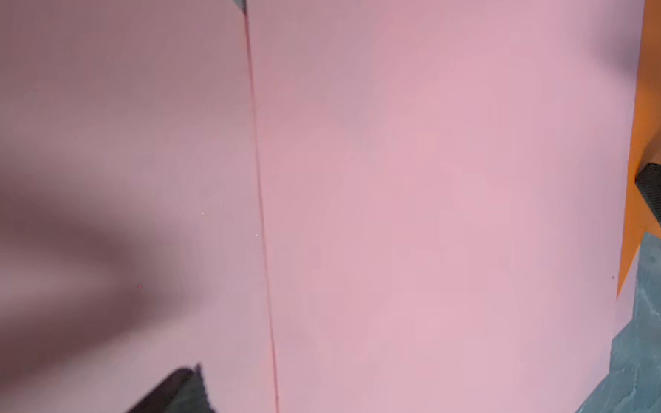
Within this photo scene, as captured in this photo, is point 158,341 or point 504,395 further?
point 504,395

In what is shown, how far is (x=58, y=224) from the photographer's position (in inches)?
4.12

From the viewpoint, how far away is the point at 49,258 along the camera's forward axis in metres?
0.11

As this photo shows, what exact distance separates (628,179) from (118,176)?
248 millimetres

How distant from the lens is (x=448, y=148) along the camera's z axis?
0.16 meters

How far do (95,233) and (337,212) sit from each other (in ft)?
0.18

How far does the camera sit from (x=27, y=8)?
0.299 feet

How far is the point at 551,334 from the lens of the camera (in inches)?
9.24

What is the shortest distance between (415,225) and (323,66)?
0.192 feet

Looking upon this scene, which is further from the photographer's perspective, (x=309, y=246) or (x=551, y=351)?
(x=551, y=351)

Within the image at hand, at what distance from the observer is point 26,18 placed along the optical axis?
92mm

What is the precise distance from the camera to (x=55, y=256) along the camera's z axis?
0.348 ft

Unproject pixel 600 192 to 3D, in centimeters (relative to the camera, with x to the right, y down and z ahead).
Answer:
(13.6, -0.5, 23.2)

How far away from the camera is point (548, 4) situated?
167 mm

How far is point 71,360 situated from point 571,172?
0.610 feet

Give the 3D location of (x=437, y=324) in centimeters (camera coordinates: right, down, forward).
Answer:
(3.8, 3.8, 17.9)

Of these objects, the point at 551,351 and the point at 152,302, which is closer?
the point at 152,302

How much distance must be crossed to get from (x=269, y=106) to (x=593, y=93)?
0.526 feet

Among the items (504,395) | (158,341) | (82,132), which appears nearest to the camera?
(82,132)

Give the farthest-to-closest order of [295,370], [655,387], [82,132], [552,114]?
[655,387]
[552,114]
[295,370]
[82,132]

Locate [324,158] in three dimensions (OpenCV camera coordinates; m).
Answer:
(-0.001, -0.012, 0.132)

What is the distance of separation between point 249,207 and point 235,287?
0.060 feet

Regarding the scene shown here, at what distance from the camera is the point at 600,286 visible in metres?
0.26
